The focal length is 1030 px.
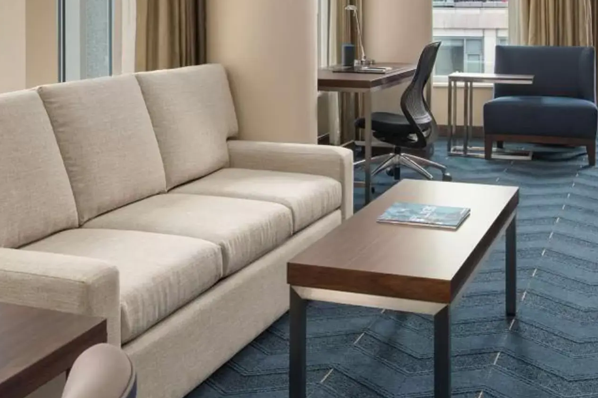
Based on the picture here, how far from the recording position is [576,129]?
7573 millimetres

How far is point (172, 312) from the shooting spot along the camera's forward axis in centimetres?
301

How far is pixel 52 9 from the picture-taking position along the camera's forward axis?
4276 mm

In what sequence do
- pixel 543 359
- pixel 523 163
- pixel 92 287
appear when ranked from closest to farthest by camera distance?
pixel 92 287 < pixel 543 359 < pixel 523 163

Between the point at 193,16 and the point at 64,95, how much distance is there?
5.56 ft

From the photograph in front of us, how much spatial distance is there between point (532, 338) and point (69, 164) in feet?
5.70

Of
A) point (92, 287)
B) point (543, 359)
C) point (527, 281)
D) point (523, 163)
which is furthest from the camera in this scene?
point (523, 163)

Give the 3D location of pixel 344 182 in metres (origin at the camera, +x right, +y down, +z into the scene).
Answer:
(0.20, -0.08, 4.64)

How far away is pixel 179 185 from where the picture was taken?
14.1 feet

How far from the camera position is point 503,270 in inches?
182

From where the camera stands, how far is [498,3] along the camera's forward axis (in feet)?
31.3

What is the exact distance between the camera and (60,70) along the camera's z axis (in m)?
4.86

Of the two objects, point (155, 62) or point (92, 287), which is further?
point (155, 62)

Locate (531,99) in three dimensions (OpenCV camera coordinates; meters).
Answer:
(1.72, -0.75, 7.80)

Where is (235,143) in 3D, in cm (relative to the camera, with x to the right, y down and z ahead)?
(-30, -26, 484)

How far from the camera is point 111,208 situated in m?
3.74

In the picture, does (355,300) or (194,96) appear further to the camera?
(194,96)

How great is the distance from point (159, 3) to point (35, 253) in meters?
2.50

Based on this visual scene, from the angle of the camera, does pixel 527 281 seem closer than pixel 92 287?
No

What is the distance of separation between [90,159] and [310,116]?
6.24 ft

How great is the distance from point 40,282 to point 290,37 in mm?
2851

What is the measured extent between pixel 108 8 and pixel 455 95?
4.91 meters

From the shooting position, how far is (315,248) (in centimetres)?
303
